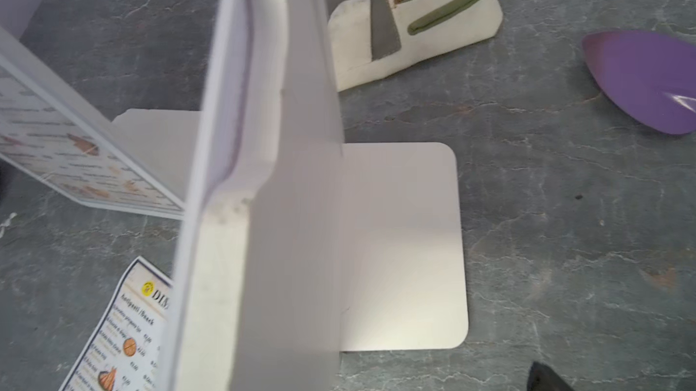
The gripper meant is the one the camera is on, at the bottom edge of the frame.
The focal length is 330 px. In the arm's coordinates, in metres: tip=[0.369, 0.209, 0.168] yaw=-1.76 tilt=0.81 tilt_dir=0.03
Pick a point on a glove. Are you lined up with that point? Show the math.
Glove: pixel (413, 5)
Spot straight below the gripper: (437, 346)
Offset right in the image ≈ -0.010 m
Offset up in the image ≈ 0.280 m
Image right, in the arm's axes = (cos(yaw), sin(yaw)) = (cos(-1.76), sin(-1.76)) = (-0.188, -0.982)
Image up, in the arm's axes = (-sin(yaw), cos(yaw)) = (0.982, -0.188)
Move = offset right · image right + offset up · image up = -0.010 · (-0.188, -0.982) + 0.280 · (0.982, -0.188) = (0.277, -0.043) m
New position = tip + move = (0.369, 0.209) + (0.277, -0.043) = (0.646, 0.166) m
Length of the move = √(0.277² + (-0.043)²) = 0.280 m
Lined up (within 0.02 m)? 0.280 ≥ 0.02, so no
